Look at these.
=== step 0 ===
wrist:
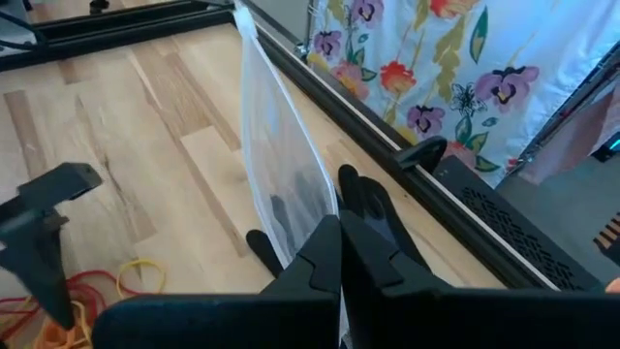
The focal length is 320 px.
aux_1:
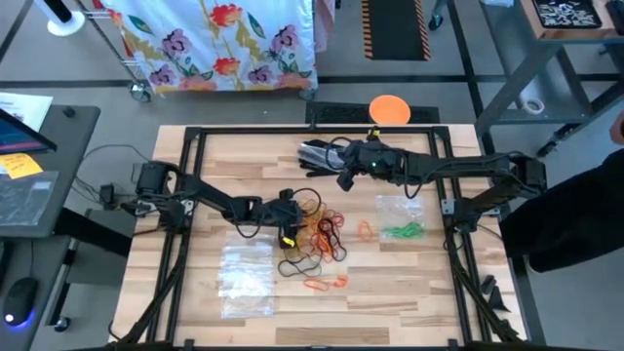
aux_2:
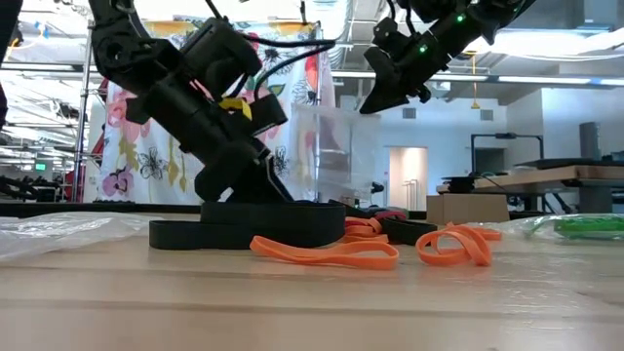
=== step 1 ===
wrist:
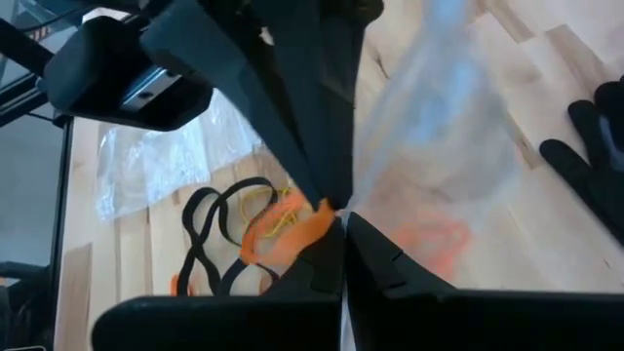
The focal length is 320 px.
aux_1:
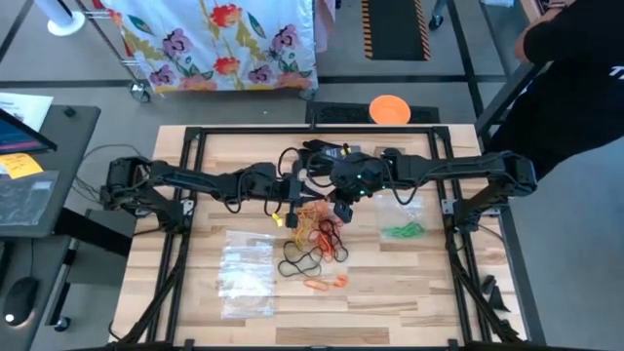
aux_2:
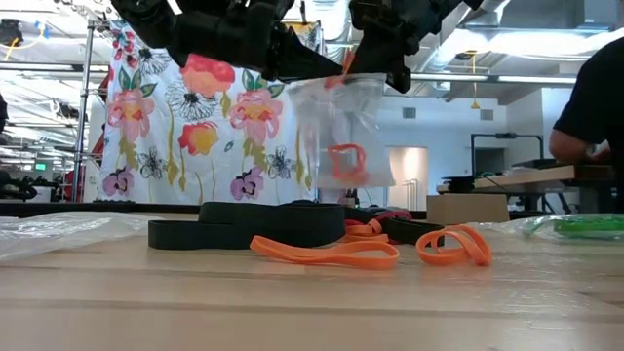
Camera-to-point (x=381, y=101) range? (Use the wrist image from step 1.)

33.3 cm

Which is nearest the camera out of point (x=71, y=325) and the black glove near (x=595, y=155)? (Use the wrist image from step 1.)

The black glove near (x=595, y=155)

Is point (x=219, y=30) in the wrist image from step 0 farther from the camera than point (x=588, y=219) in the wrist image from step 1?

Yep

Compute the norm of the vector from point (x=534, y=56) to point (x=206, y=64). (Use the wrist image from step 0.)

87.7 cm

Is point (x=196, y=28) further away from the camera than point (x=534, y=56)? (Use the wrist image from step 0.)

Nope

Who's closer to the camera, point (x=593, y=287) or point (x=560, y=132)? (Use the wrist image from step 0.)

Point (x=593, y=287)

